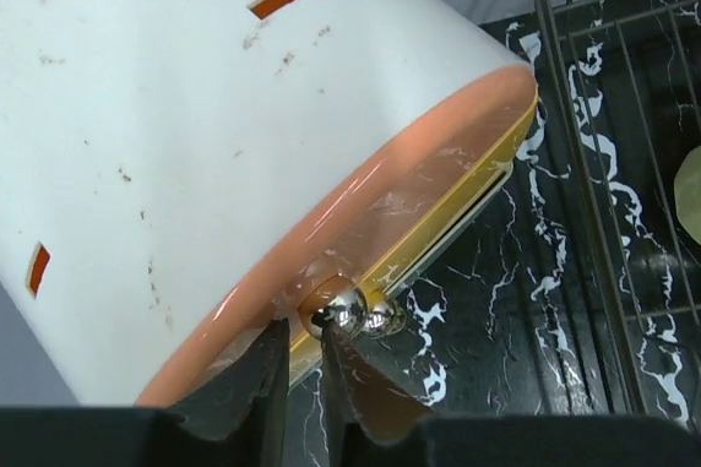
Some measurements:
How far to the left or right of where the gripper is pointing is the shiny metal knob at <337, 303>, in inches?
right 0.4 inches
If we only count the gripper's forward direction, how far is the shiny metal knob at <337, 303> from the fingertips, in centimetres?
about 0.9 centimetres
